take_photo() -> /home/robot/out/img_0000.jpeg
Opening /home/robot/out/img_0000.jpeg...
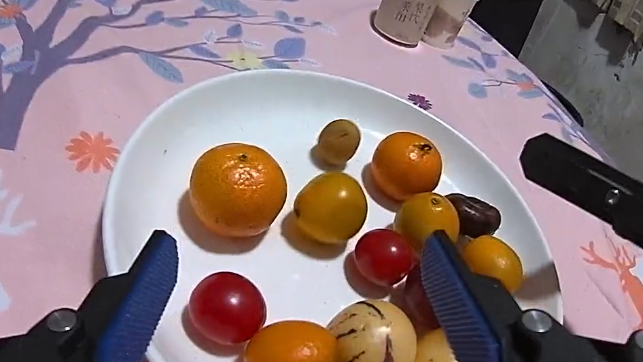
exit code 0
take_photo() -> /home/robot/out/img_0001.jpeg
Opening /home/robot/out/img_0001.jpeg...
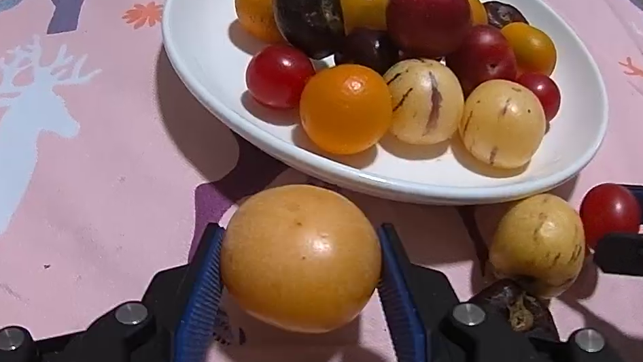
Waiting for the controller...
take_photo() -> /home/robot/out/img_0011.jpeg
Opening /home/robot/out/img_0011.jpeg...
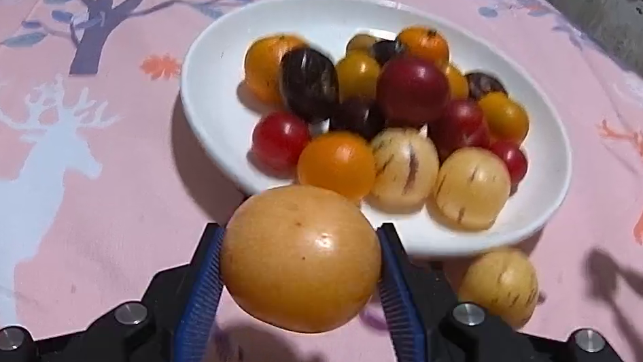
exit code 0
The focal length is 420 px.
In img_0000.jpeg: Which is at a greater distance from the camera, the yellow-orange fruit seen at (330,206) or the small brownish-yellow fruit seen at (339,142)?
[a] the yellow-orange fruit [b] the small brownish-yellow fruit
b
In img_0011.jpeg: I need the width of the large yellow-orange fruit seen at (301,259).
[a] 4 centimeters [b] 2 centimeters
a
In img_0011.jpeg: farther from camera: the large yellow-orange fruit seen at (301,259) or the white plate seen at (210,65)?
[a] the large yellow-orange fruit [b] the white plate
b
